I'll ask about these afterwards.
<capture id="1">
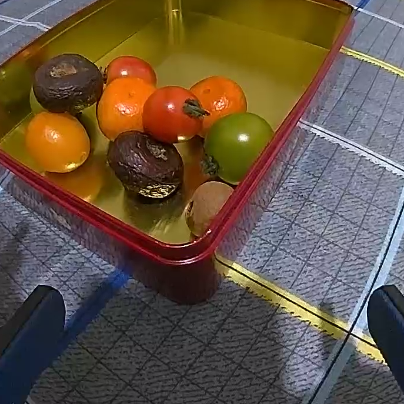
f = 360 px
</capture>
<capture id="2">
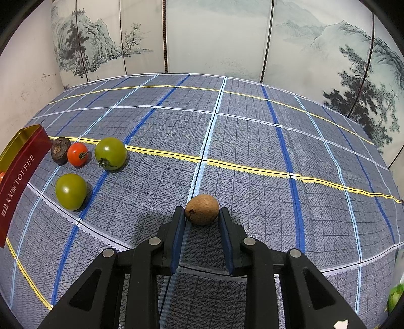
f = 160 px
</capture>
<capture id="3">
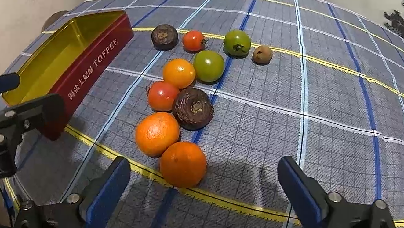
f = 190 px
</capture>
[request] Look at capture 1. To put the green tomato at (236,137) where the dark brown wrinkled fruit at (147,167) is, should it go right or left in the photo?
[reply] left
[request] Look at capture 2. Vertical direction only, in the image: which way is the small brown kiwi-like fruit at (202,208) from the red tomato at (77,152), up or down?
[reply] down
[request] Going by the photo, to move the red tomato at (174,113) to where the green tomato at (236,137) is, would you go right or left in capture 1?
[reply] right
